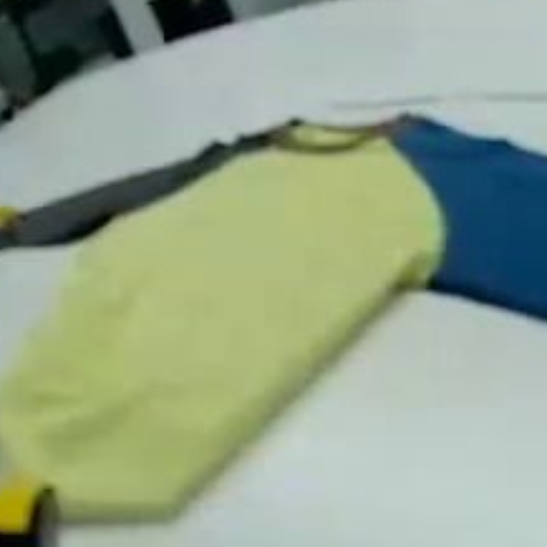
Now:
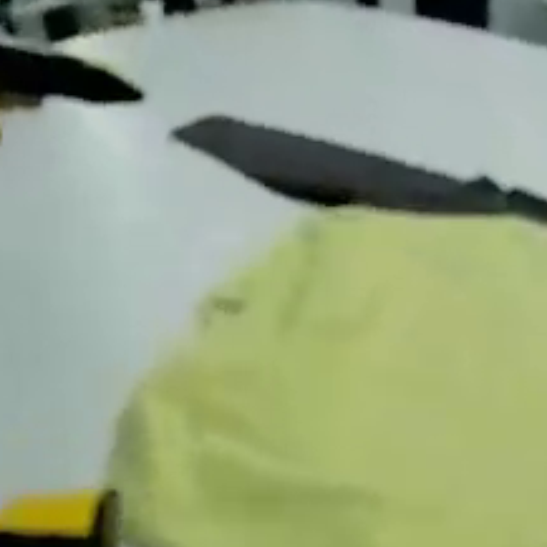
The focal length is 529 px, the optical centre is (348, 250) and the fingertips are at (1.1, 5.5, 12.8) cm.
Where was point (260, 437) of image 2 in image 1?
[78, 399]
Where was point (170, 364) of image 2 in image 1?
[5, 388]
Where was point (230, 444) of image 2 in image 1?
[59, 414]
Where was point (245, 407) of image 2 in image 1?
[62, 387]
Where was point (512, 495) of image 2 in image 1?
[267, 337]
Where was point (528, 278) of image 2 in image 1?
[254, 193]
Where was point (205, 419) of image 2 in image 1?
[39, 406]
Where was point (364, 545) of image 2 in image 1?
[164, 426]
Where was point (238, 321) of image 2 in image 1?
[47, 339]
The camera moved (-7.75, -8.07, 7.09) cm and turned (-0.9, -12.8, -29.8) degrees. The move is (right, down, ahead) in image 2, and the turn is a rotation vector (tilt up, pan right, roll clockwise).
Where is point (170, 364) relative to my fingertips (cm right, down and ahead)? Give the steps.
Same point in image 1: (5, 388)
Lens distortion: too large to triangulate
Depth by eye: about 25.1 cm
Right of the camera: about -9.0 cm
Down from the camera: about 5.7 cm
Offset = (right, down, depth) - fingertips = (-9.0, 5.7, 25.1) - (1.1, 5.5, 12.8) = (-10.1, 0.2, 12.3) cm
Between the fingers? no
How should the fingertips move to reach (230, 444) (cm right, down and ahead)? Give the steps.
Same point in image 1: (59, 414)
Lens distortion: too large to triangulate
Depth by eye: about 22.6 cm
Right of the camera: about -5.4 cm
Down from the camera: about 8.9 cm
Offset = (right, down, depth) - fingertips = (-5.4, 8.9, 22.6) - (1.1, 5.5, 12.8) = (-6.5, 3.4, 9.8) cm
Between the fingers? no
